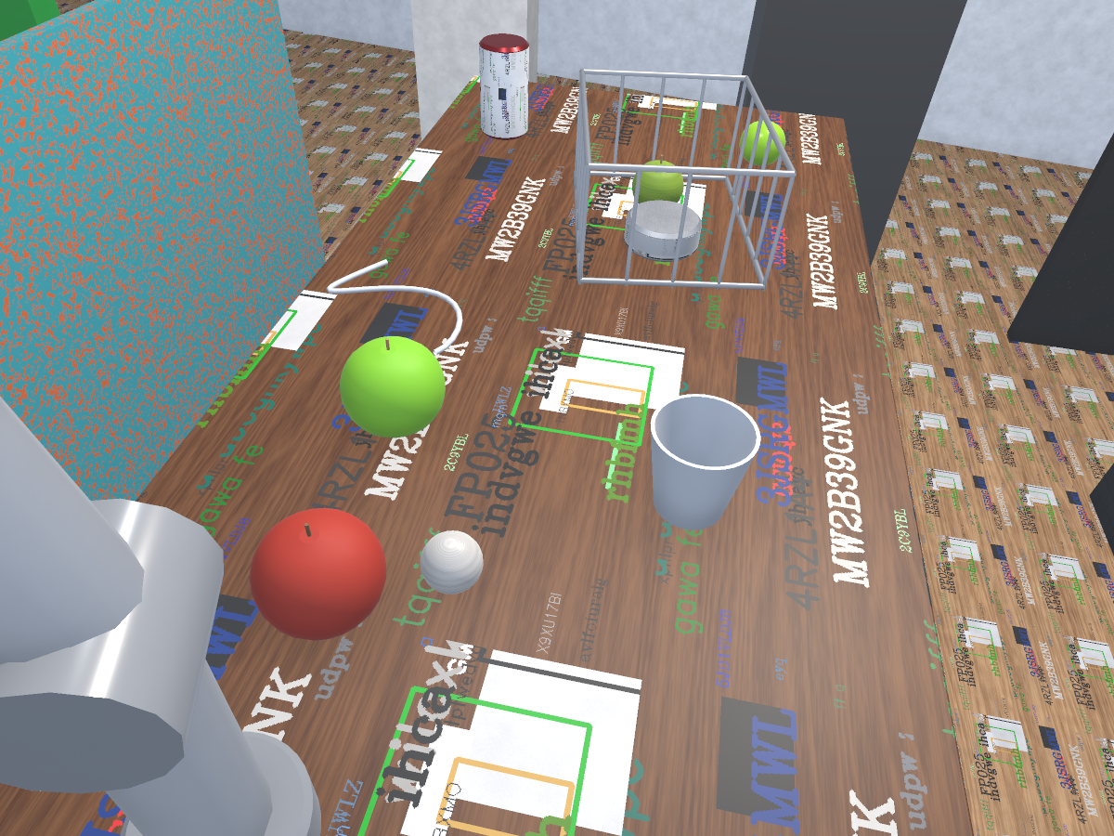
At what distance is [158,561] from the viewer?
28.1 cm

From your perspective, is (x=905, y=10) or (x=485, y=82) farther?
(x=905, y=10)

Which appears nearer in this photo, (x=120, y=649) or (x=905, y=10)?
(x=120, y=649)

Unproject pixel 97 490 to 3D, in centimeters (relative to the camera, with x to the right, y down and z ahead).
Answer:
(-60.7, 9.6, 103.4)

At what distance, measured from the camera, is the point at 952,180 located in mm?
3086

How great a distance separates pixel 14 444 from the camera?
0.725 ft

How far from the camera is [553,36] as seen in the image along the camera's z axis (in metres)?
3.632

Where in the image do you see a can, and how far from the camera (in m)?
[663, 230], 0.854 m

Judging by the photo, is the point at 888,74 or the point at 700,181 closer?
the point at 700,181

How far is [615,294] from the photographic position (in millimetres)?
821

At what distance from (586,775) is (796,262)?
0.629 meters

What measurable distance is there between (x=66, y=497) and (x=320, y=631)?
25.9 cm

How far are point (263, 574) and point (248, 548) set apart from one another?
0.103m

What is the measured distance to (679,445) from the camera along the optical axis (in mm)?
609

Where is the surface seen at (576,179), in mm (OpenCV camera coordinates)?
(24, -295, 969)

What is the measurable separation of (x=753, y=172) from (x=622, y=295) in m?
0.176

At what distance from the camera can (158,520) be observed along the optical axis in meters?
0.291

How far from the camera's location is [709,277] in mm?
854
